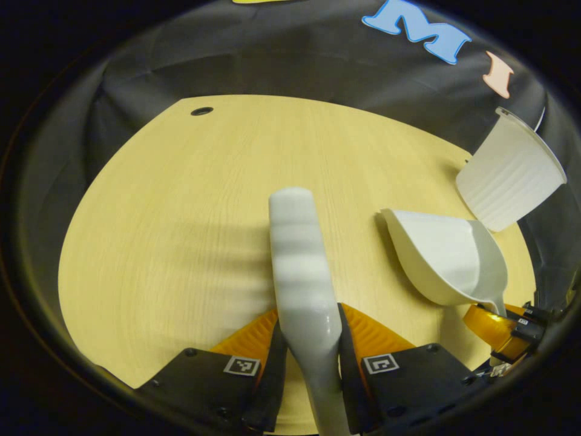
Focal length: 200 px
**Can you estimate how far the point at (x=177, y=226) is from the dustpan at (x=443, y=257)?**
Approximately 35.5 centimetres

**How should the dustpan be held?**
By its handle, keeping it level

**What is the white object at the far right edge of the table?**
It is a white bin or bucket-like container.

**Can you tell how far the dustpan at (x=443, y=257) is from the camera?**
Approximately 20.5 centimetres

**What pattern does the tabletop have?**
Light wood grain

